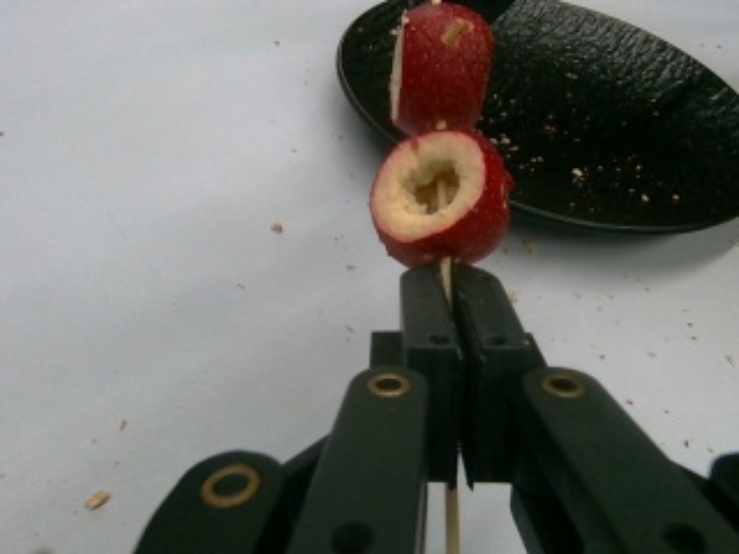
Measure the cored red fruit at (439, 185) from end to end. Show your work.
True size ~ 2.3 cm
Endpoints: (436, 133), (445, 257)
Size in the image = sqrt((445 - 436)**2 + (257 - 133)**2) = 124 px
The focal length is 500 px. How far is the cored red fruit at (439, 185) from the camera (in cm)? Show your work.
Distance from the camera = focal length * true size / size in the image = 500 * 2.3 / 124 = 9.3 cm
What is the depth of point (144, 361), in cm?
14.6
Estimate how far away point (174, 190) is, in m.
0.193
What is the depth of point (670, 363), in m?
0.170
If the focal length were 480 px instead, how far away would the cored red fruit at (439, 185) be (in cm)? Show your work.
Distance from the camera = focal length * true size / size in the image = 480 * 2.3 / 124 = 8.9 cm
